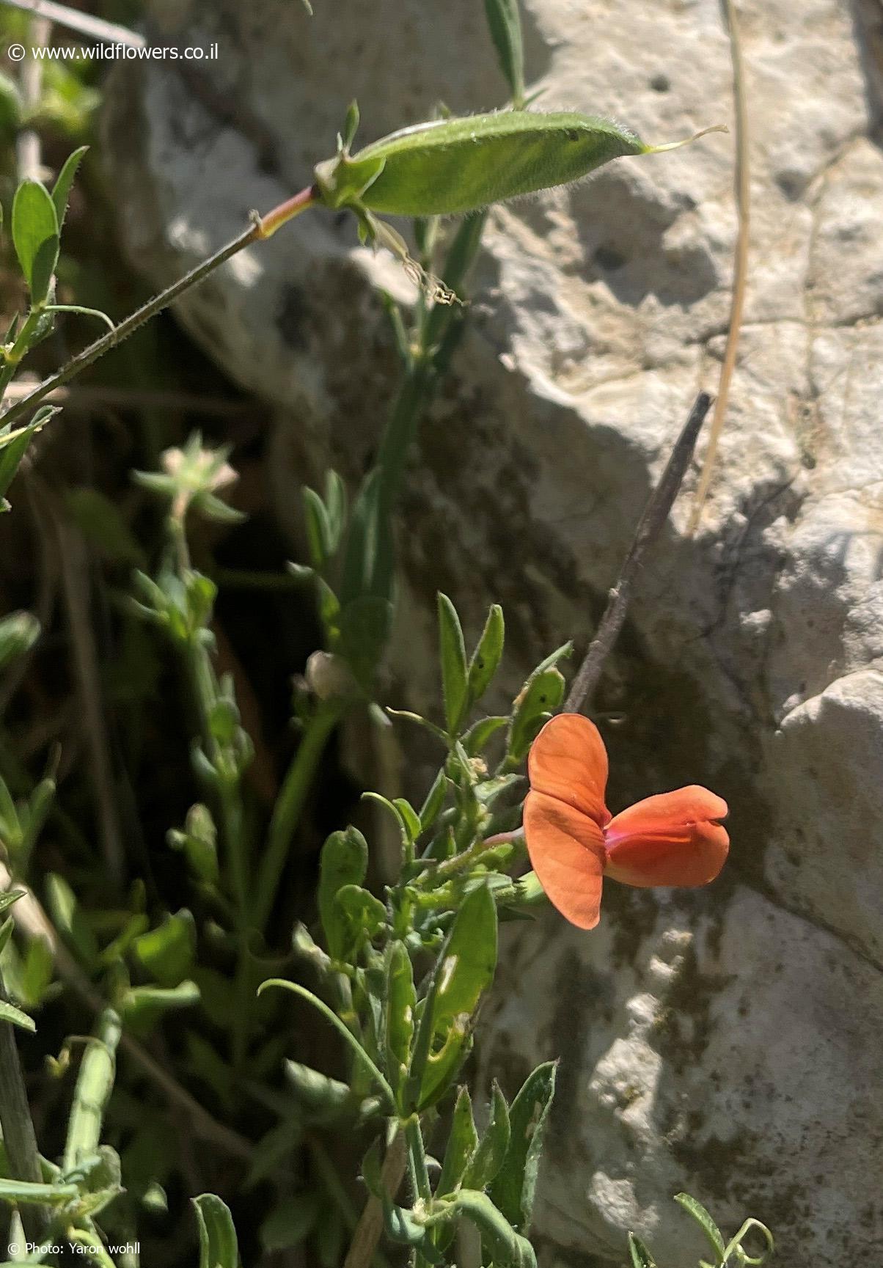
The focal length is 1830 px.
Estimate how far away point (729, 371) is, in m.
0.189
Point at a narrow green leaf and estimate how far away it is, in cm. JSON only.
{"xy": [524, 1148], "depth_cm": 15.2}
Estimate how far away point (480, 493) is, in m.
0.196
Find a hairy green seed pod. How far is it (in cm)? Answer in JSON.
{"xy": [474, 161], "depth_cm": 14.6}
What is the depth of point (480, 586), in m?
0.197
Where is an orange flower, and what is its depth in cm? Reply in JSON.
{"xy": [606, 838], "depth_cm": 15.9}
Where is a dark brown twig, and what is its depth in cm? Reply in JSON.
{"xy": [636, 556], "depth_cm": 17.3}
